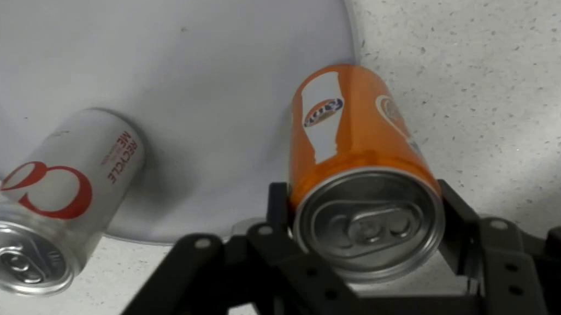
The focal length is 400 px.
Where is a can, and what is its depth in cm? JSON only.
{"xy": [31, 232], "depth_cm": 18.0}
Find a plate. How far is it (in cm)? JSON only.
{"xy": [184, 48], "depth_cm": 23.7}
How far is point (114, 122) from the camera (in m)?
0.25
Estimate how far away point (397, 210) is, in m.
0.15
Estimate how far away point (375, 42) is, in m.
0.24
